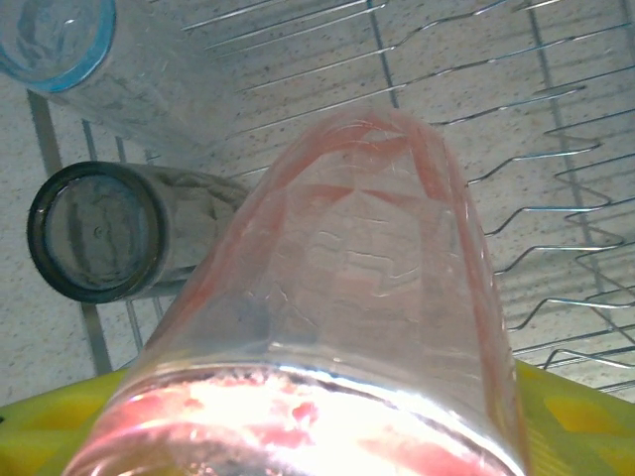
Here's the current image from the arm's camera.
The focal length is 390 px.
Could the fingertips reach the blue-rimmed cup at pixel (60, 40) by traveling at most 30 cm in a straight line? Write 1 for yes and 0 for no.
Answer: 1
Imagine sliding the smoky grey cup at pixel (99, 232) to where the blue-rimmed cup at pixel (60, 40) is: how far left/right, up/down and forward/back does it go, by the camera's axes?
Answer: Left 2 cm, up 8 cm, back 0 cm.
